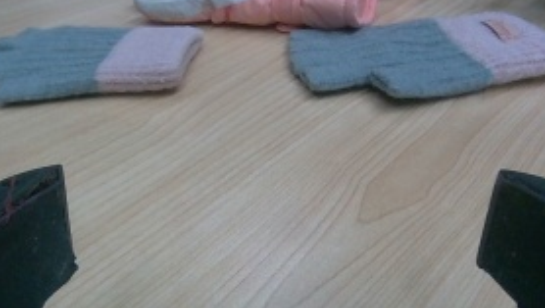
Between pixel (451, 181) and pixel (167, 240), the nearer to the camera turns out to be pixel (167, 240).
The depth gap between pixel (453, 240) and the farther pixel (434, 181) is 2.7 cm.
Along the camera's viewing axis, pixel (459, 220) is 17.5 cm out.
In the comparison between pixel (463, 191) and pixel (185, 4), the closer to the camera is pixel (463, 191).
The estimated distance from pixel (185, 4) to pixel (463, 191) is 24.5 cm.
